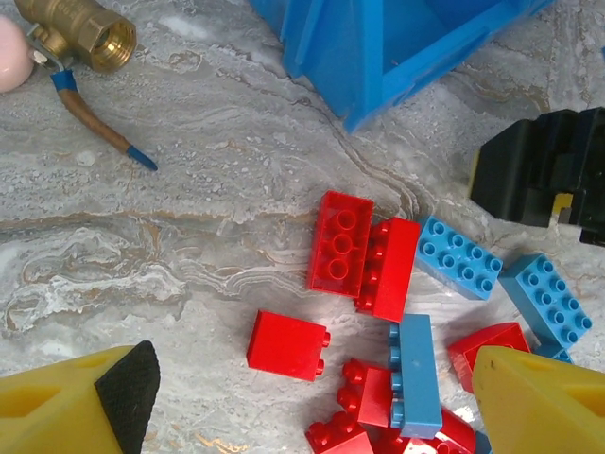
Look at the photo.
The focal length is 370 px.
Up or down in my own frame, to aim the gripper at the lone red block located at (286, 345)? down
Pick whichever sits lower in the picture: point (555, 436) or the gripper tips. point (555, 436)
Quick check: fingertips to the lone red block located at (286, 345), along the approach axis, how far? about 3.6 inches
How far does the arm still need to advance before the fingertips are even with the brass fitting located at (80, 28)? about 6.7 inches
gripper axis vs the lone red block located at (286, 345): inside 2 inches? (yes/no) no
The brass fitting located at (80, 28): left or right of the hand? left
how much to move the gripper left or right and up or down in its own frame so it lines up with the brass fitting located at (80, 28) 5.3 inches left, then 3.3 inches up
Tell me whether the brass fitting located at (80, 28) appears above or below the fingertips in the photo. above
